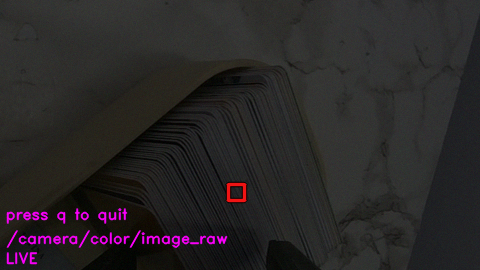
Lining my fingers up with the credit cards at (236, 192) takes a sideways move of 1.1 cm to the right.
